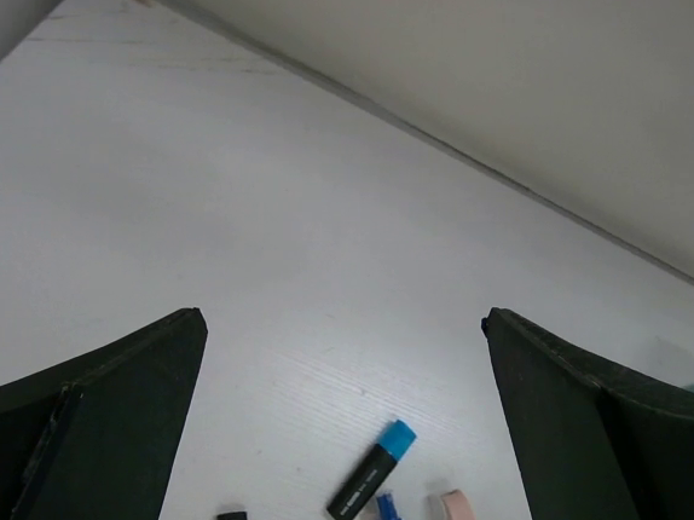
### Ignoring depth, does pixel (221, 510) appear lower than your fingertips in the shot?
yes

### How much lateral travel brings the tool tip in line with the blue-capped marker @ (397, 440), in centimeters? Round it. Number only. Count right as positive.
+4

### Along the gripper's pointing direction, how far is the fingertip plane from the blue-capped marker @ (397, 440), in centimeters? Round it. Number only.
7

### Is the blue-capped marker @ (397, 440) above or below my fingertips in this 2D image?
below

